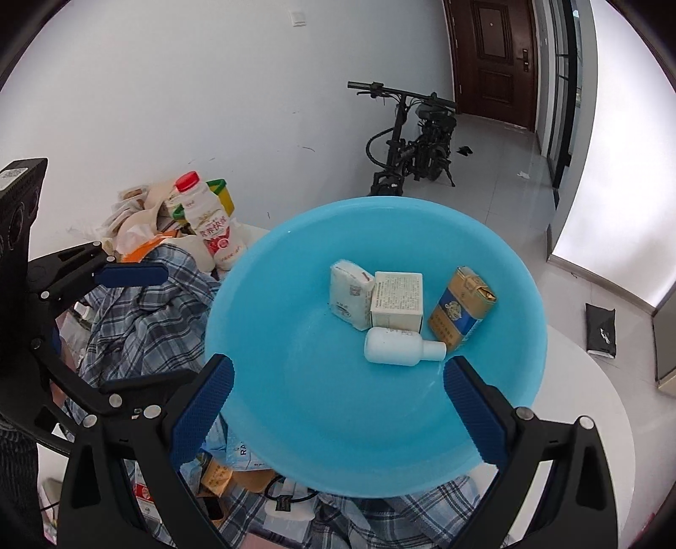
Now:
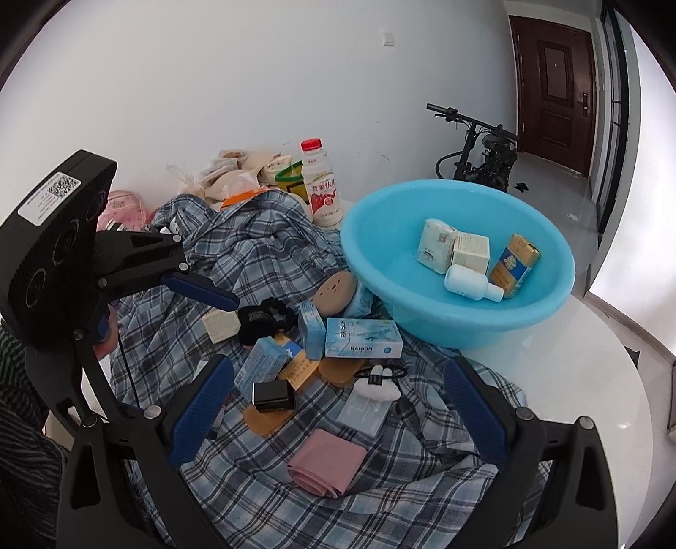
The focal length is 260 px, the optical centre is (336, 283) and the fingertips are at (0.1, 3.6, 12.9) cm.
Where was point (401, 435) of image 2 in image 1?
[330, 539]
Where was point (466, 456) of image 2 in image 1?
out of view
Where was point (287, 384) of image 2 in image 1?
[206, 497]
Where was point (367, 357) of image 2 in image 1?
[274, 470]
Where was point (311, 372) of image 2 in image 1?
[228, 479]
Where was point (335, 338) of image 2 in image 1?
[235, 457]
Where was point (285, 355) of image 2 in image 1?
[199, 465]
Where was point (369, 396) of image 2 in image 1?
[283, 518]
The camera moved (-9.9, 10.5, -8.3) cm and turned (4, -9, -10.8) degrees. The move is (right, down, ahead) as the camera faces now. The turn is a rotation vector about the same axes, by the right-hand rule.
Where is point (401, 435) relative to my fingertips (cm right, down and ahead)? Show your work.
Same point in image 1: (330, 539)
Lens distortion: too large to triangulate
Estimated depth ~ 23.2 cm
Right of the camera ~ 6.8 cm
Down from the camera ~ 15.8 cm
Offset = (right, down, depth) - fingertips = (6.8, 15.8, 23.2) - (0.1, 3.6, 12.9) = (6.7, 12.2, 10.3) cm
Between the fingers? no
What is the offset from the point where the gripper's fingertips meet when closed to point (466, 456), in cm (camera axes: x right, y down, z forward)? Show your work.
Same point in image 1: out of view, so can't triangulate
Estimated depth ~ 18.5 cm
Right of the camera ~ 12.5 cm
Down from the camera ~ 16.6 cm
Offset = (right, down, depth) - fingertips = (12.5, 16.6, 18.5) - (0.1, 3.6, 12.9) = (12.4, 13.0, 5.6) cm
Between the fingers? no
